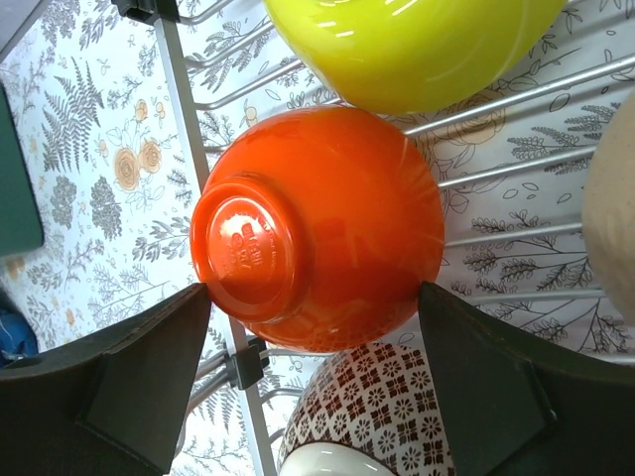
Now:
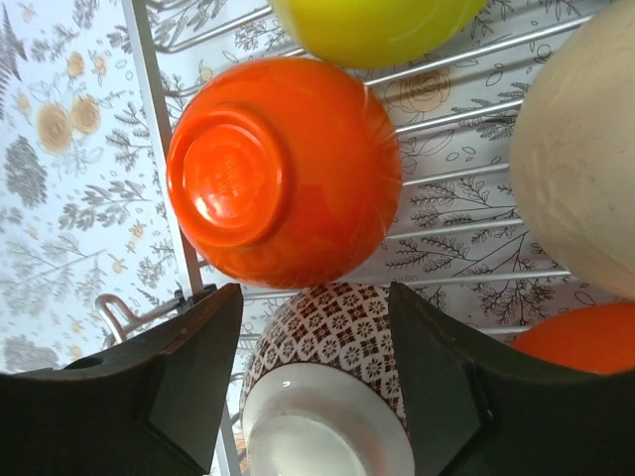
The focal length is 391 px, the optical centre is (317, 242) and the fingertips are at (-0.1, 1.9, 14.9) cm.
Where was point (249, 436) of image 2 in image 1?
out of view
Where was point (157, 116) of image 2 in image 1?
[196, 170]
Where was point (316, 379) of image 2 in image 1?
[347, 464]
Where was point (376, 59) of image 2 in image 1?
[412, 104]
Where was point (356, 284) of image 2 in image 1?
[401, 346]
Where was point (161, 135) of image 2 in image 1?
[200, 187]
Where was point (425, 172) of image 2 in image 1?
[478, 211]
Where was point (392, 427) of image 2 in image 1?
out of view
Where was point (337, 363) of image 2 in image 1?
[370, 449]
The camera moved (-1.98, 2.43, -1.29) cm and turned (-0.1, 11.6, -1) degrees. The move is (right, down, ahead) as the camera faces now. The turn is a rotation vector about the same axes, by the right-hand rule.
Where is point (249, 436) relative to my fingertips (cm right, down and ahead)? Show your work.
Match in image 1: out of view, so can't triangulate
Estimated depth ≈ 16.4 cm
Right of the camera = (x − centre x) × depth / focal length = (249 − 317) × 16.4 / 391 = -2.9 cm
Down from the camera = (y − centre y) × depth / focal length = (436 − 242) × 16.4 / 391 = 8.1 cm
From the fingertips = (right, down, depth) − fingertips = (-2.9, 8.1, 16.4) − (-0.1, 1.9, 14.9) = (-2.8, 6.2, 1.5) cm
If I closed now, would that point be between the fingertips? no
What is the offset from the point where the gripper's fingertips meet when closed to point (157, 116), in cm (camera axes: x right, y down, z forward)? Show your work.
Match in image 1: (196, 170)
Lens distortion: small
Without the rotation = (196, 170) rotated by (0.1, -11.6, 1) degrees = (103, 160)
Parallax in x = 103 − 157 = -54 px
Pixels from centre = 103 − 317 = -214 px
Depth = (focal length × move right − pixels from centre × move ahead) / parallax = (391 × (-1.98) − (-214) × (-1.29)) / (-54) = (-774.18 − 276.06) / (-54) = -1050.24 / (-54) = 19.4 cm
Right of the camera = (x − centre x) × depth / focal length = (157 − 317) × 19.4 / 391 = -7.9 cm
Down from the camera = (y − centre y) × depth / focal length = (116 − 242) × 19.4 / 391 = -6.3 cm
From the fingertips = (right, down, depth) − fingertips = (-7.9, -6.3, 19.4) − (-0.1, 1.9, 14.9) = (-7.8, -8.2, 4.5) cm
If I closed now, would that point be between the fingertips? no
